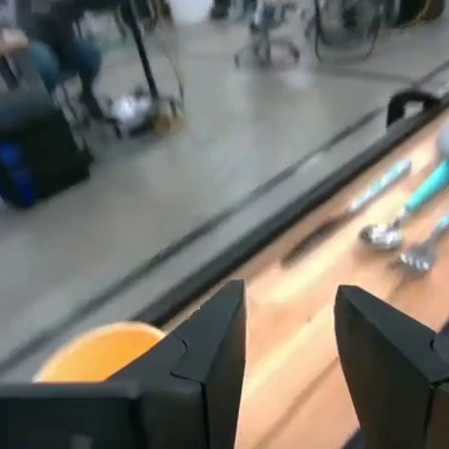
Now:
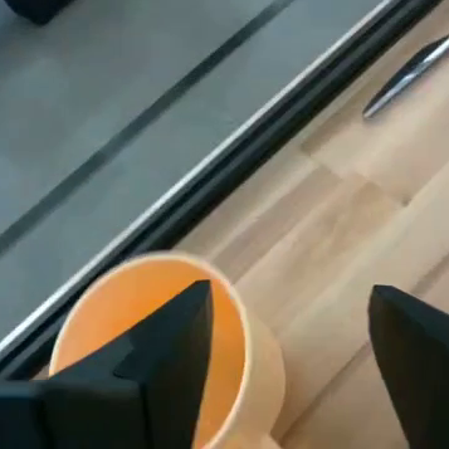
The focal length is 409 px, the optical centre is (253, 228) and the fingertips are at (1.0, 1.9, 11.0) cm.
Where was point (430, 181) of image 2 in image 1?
[326, 306]
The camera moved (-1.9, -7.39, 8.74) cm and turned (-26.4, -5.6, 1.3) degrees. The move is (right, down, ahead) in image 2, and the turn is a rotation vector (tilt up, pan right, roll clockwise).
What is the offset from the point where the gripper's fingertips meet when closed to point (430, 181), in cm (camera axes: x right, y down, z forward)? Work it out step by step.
In image 1: (326, 306)
Lens distortion: small
Corrected for the turn = (326, 306) rotated by (26.4, 5.6, -1.3) degrees = (370, 111)
Parallax in y = 111 - 181 = -70 px
Pixels from centre = 111 - 228 = -117 px
Depth = (focal length * move down - pixels from centre * move ahead) / parallax = (409 * (-7.39) - (-117) * 8.74) / (-70) = (-3022.51 - (-1022.58)) / (-70) = -1999.93 / (-70) = 28.6 cm
Right of the camera = (x - centre x) * depth / focal length = (430 - 253) * 28.6 / 409 = 12.4 cm
Down from the camera = (y - centre y) * depth / focal length = (181 - 228) * 28.6 / 409 = -3.3 cm
Offset = (right, down, depth) - fingertips = (12.4, -3.3, 28.6) - (1.0, 1.9, 11.0) = (11.4, -5.2, 17.6) cm
Between the fingers? no
